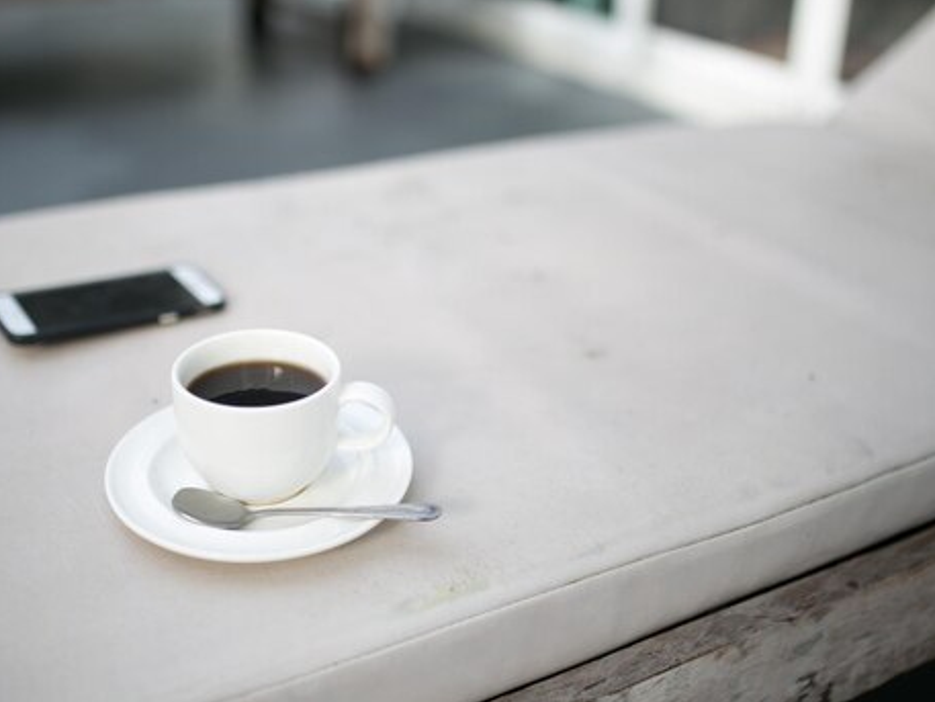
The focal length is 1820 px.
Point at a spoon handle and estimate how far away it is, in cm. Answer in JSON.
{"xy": [357, 510], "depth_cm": 86.2}
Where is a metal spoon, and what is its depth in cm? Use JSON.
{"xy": [242, 512], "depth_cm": 87.2}
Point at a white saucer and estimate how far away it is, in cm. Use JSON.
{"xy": [258, 539], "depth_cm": 85.5}
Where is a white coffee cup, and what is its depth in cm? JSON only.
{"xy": [271, 428], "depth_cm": 84.7}
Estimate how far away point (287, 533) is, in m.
0.861
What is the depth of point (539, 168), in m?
1.421
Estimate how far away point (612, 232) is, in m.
1.276
